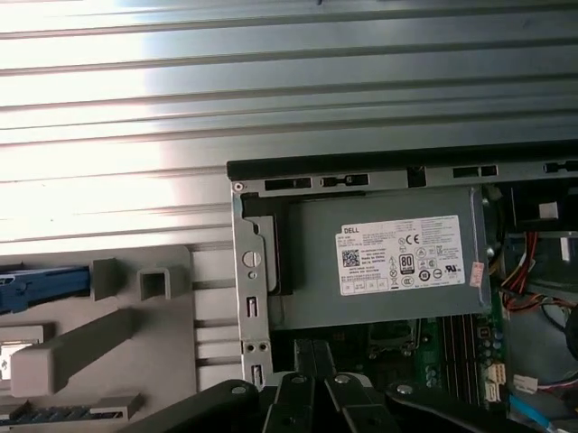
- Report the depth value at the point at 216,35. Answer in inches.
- 15.0 inches
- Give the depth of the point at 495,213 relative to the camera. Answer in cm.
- 35.2 centimeters
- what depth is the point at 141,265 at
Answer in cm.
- 36.6 centimeters
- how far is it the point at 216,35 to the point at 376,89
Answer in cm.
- 18.2 centimeters
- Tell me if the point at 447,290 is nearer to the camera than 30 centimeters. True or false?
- true
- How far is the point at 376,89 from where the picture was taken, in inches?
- 15.1 inches
